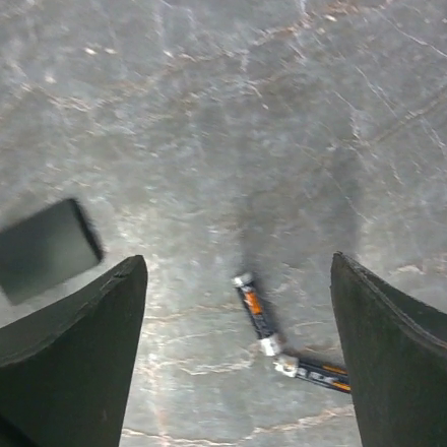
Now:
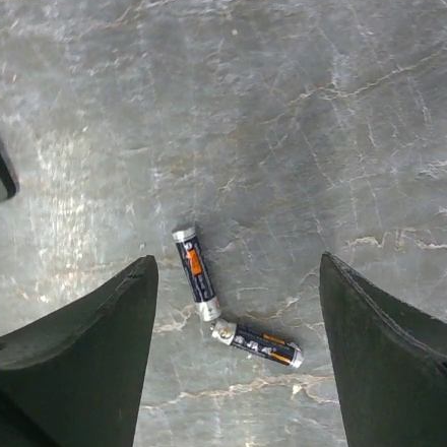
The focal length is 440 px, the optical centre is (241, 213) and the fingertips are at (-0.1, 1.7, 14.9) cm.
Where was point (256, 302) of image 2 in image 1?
[313, 336]
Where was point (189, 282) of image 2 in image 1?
[251, 322]
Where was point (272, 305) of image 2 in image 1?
[329, 337]
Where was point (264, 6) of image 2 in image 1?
[287, 82]
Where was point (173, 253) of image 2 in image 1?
[235, 297]
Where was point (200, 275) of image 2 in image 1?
[260, 315]
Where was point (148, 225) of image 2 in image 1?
[212, 275]
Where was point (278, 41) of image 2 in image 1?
[303, 107]
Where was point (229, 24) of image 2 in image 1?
[260, 101]
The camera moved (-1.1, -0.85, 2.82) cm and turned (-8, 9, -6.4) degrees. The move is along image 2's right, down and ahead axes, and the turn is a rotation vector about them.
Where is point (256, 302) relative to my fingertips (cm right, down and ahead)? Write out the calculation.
Same point in image 1: (313, 336)
Lens distortion: small
Without the rotation = (313, 336) rotated by (8, -9, 6.4) degrees = (232, 274)
Disparity in y = 274 - 302 = -28 px
Pixels from centre = 274 - 213 = 61 px
Depth = (focal length · move down - pixels from centre · move ahead) / disparity = (440 · (-0.85) - 61 · 2.82) / (-28) = (-374 - 172.02) / (-28) = -546.02 / (-28) = 19.5 cm
Right of the camera = (x - centre x) · depth / focal length = (256 - 241) · 19.5 / 440 = 0.7 cm
Down from the camera = (y - centre y) · depth / focal length = (302 - 213) · 19.5 / 440 = 3.9 cm
Offset = (right, down, depth) - fingertips = (0.7, 3.9, 19.5) - (-0.1, 1.7, 14.9) = (0.8, 2.2, 4.6) cm
Is that point where the fingertips would close? no
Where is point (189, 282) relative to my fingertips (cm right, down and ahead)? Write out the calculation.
Same point in image 1: (251, 322)
Lens distortion: small
Without the rotation = (251, 322) rotated by (8, -9, 6.4) degrees = (173, 256)
Disparity in y = 256 - 282 = -26 px
Pixels from centre = 256 - 213 = 43 px
Depth = (focal length · move down - pixels from centre · move ahead) / disparity = (440 · (-0.85) - 43 · 2.82) / (-26) = (-374 - 121.26) / (-26) = -495.26 / (-26) = 19.0 cm
Right of the camera = (x - centre x) · depth / focal length = (189 - 241) · 19.0 / 440 = -2.2 cm
Down from the camera = (y - centre y) · depth / focal length = (282 - 213) · 19.0 / 440 = 3.0 cm
Offset = (right, down, depth) - fingertips = (-2.2, 3.0, 19.0) - (-0.1, 1.7, 14.9) = (-2.1, 1.3, 4.1) cm
Is that point where the fingertips would close? no
